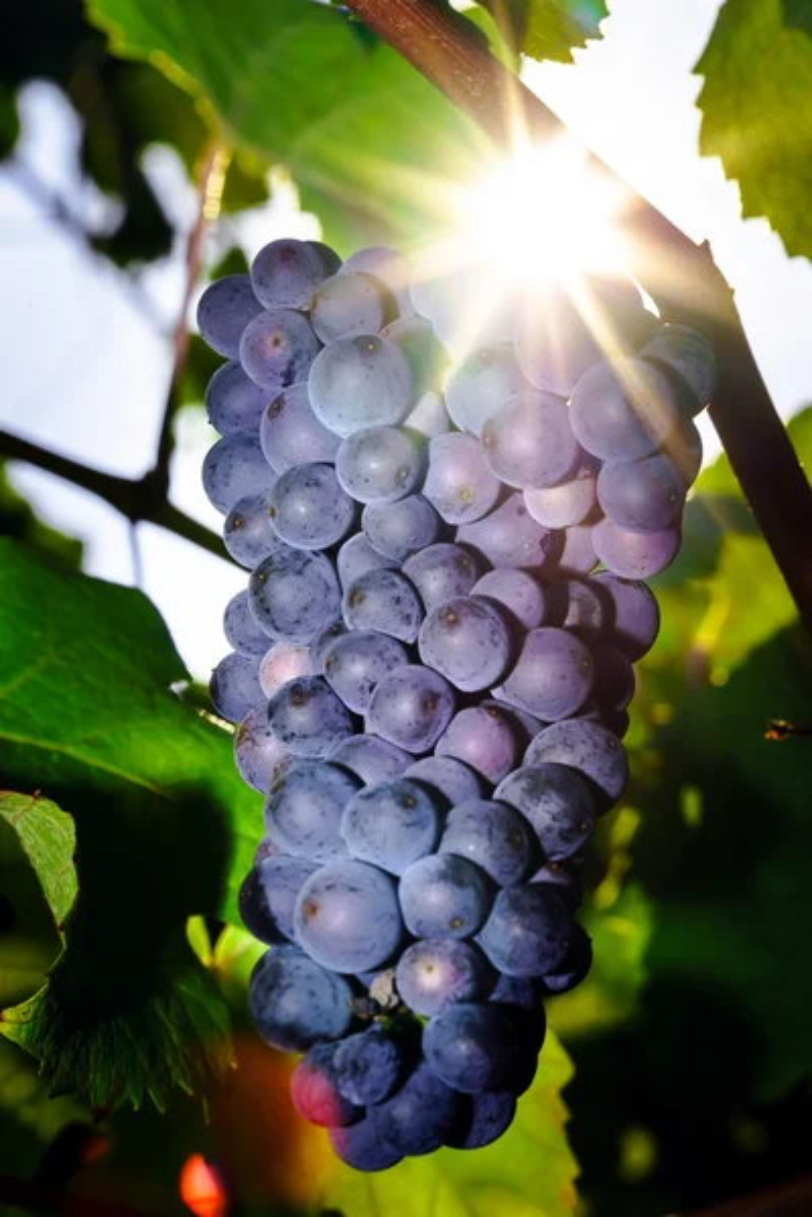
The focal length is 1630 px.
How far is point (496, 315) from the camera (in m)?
0.25
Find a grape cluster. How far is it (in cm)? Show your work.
Position in the image: (435, 654)
Opposite edges: (386, 1165), (459, 272)
Apparent size = sqrt((459 - 386)^2 + (1165 - 272)^2) = 896 px
True size ≈ 13.6 cm
Distance from the camera = focal length * true size / apparent size = 1630 * 13.6 / 896 = 24.7 cm
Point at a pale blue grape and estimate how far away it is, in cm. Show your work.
Position in the image: (360, 384)
Opposite edges: (311, 398), (411, 372)
Apparent size = sqrt((411 - 311)^2 + (398 - 372)^2) = 103 px
True size ≈ 1.6 cm
Distance from the camera = focal length * true size / apparent size = 1630 * 1.6 / 103 = 25.3 cm
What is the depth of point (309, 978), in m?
0.24
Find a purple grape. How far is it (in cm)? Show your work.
Position in the image: (350, 915)
Opposite edges: (337, 863), (360, 970)
Apparent size = sqrt((360 - 337)^2 + (970 - 863)^2) = 109 px
True size ≈ 1.6 cm
Distance from the camera = focal length * true size / apparent size = 1630 * 1.6 / 109 = 23.9 cm
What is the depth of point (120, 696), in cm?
32.1
